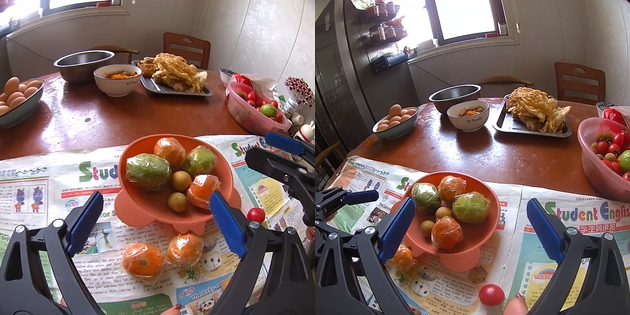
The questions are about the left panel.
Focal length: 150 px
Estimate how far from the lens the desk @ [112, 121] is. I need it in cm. 26.7
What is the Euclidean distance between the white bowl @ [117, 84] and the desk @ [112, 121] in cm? 8.4
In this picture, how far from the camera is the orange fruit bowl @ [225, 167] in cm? 20.7
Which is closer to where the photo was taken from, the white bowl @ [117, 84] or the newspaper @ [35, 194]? newspaper
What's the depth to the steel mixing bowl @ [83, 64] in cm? 28.1
